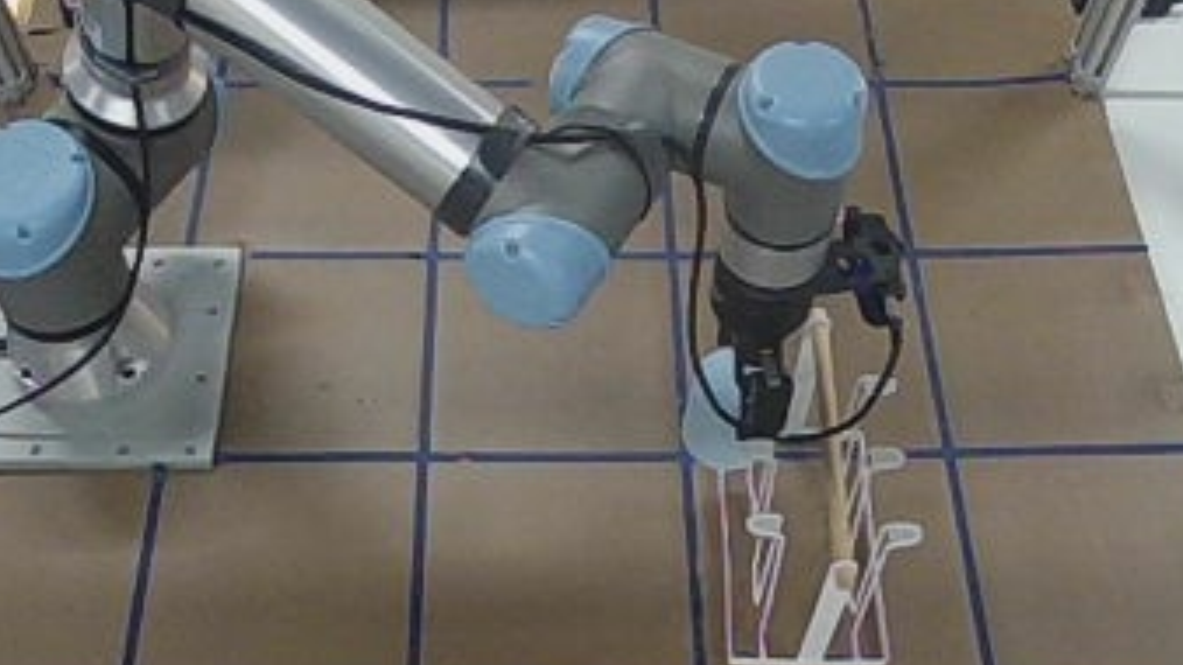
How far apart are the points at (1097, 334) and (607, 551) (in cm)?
53.3
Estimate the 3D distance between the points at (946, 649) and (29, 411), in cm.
84.1
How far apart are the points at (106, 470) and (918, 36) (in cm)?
100.1
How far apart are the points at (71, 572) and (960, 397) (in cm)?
82.4
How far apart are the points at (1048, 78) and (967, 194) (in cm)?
19.1
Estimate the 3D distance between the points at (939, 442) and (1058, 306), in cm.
21.1
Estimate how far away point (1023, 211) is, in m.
1.33
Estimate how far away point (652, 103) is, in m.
0.78
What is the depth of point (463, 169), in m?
0.73
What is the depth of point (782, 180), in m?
0.78
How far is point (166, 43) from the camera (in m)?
1.00
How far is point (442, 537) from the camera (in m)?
1.15
